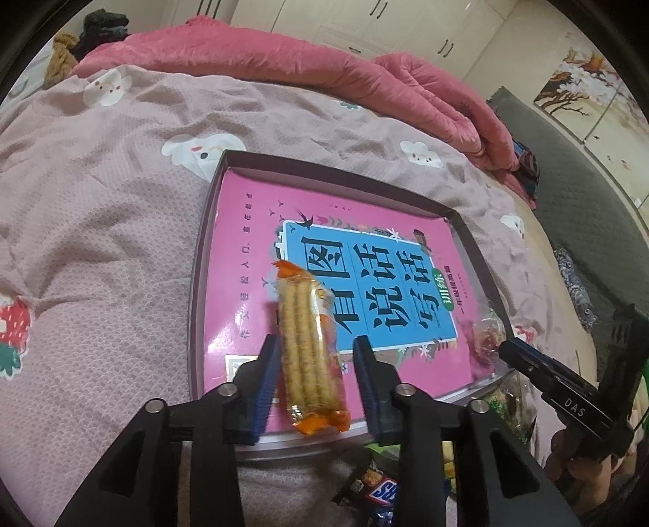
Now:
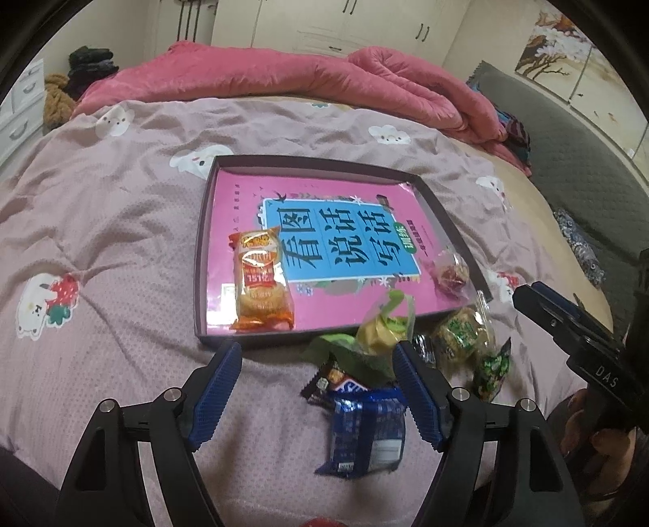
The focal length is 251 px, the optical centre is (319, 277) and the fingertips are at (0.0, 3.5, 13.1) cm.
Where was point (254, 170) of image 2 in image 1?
[273, 177]
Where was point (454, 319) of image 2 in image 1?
[492, 400]
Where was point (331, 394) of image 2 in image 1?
[366, 499]
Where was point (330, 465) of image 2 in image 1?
out of view
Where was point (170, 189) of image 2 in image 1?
[156, 189]
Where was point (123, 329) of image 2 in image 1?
[82, 409]
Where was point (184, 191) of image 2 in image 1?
[175, 196]
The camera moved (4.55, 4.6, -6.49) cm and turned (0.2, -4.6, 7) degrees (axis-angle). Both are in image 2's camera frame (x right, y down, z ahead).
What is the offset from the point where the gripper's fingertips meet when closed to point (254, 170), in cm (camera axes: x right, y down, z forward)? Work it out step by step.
Match in image 1: (273, 177)
Lens distortion: too large to triangulate
Depth by eye: about 29.0 cm
Right of the camera: about -8.2 cm
Down from the camera: about -13.6 cm
Offset = (right, down, depth) - fingertips = (-8.2, -13.6, 29.0) - (0.0, 3.5, 13.1) = (-8.2, -17.1, 15.9) cm
Is that point where the fingertips would close? no
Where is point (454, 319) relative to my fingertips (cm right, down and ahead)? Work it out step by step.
Match in image 1: (492, 400)
Lens distortion: too large to triangulate
Depth by eye: about 20.9 cm
Right of the camera: about 12.6 cm
Down from the camera: about 3.9 cm
Offset = (right, down, depth) - fingertips = (12.6, 3.9, 20.9) - (0.0, 3.5, 13.1) = (12.6, 0.4, 7.8) cm
Is that point where the fingertips would close? no
